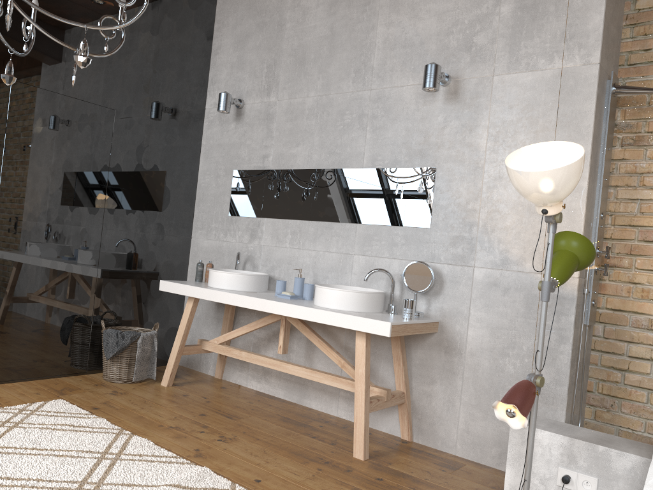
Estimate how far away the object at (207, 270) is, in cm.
443.9
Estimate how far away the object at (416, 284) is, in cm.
340.9
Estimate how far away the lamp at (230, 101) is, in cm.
456.5
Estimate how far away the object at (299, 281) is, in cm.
391.2
